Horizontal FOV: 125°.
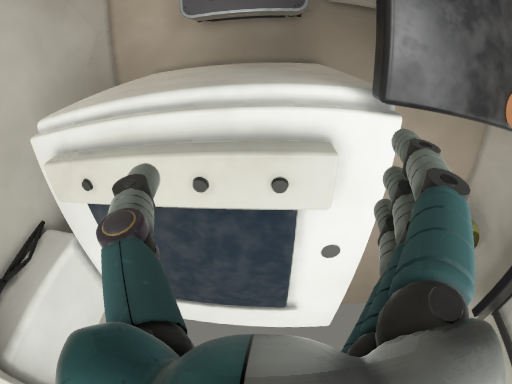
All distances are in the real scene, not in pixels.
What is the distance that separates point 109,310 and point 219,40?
1.297 metres

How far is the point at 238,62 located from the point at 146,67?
549 millimetres

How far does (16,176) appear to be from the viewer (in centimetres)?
57.0

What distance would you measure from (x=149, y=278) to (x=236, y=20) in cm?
128.2

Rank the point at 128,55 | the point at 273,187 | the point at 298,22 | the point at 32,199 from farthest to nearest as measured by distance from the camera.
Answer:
the point at 128,55, the point at 298,22, the point at 32,199, the point at 273,187

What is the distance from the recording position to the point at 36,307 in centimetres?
43.6

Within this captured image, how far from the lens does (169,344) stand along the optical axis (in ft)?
0.235

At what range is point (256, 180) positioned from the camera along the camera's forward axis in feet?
1.314

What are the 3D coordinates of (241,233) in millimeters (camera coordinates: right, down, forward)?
(-32, 92, 516)

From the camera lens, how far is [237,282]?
0.630 m

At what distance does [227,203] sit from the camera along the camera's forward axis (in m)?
0.433

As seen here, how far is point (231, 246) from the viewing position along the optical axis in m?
0.543

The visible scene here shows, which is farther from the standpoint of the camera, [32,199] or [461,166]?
[461,166]

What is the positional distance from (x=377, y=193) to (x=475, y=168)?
169.2 cm

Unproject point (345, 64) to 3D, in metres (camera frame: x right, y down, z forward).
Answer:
(0.480, -0.684, 1.071)

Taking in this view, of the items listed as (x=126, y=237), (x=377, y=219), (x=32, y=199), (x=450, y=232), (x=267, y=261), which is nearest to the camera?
(x=450, y=232)

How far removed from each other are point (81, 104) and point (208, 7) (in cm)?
63.4

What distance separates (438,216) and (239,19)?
1.286m

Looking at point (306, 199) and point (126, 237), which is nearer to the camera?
point (126, 237)

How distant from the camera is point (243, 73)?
597 millimetres

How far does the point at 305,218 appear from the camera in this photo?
0.518 metres

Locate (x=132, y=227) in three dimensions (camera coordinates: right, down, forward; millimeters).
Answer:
(-72, 21, 123)

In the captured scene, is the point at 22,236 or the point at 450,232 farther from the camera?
the point at 22,236
